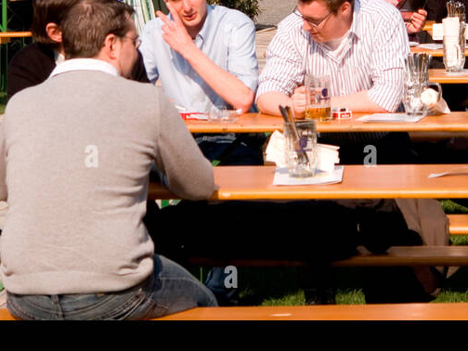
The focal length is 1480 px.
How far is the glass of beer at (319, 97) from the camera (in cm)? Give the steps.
Endpoints: (317, 76), (319, 120)
Physical span ≈ 16.5 cm
Apparent span = sqrt((319 - 317)^2 + (120 - 76)^2) = 44 px
Distance from the camera = focal length * physical span / apparent span = 1480 * 16.5 / 44 = 555.0 cm
